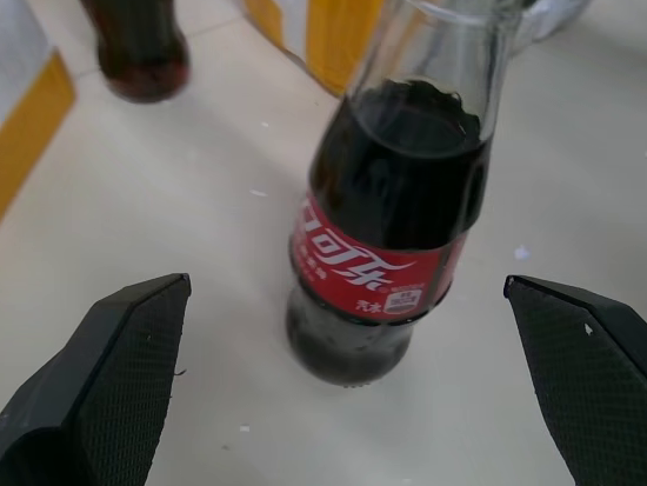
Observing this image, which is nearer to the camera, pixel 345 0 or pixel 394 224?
pixel 394 224

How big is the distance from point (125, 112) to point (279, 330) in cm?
18.1

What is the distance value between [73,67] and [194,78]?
8.3cm

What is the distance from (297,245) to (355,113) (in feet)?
0.15

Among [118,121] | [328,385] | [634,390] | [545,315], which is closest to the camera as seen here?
[634,390]

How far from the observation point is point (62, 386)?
0.06 metres

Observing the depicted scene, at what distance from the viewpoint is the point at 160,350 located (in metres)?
0.08

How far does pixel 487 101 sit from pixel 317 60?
0.676ft

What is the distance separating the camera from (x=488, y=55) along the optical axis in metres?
0.11

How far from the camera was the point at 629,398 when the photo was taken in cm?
6.6

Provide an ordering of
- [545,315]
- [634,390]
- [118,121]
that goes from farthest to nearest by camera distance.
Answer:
1. [118,121]
2. [545,315]
3. [634,390]

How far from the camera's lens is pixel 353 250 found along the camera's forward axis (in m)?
0.13

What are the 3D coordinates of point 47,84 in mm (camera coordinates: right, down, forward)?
(-159, -92, 261)

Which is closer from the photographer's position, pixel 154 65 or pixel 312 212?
pixel 312 212

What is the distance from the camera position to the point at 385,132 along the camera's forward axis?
0.370 feet

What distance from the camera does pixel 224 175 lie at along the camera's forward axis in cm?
27.1

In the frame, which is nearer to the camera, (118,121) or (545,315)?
(545,315)

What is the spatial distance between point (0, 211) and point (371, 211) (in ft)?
0.72

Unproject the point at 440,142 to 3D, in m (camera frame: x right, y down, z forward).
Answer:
(0.028, -0.024, 0.112)

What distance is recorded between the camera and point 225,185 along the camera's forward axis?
0.875 feet

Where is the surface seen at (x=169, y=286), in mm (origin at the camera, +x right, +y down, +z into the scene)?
(-31, 9, 92)

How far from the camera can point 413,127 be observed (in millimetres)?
111
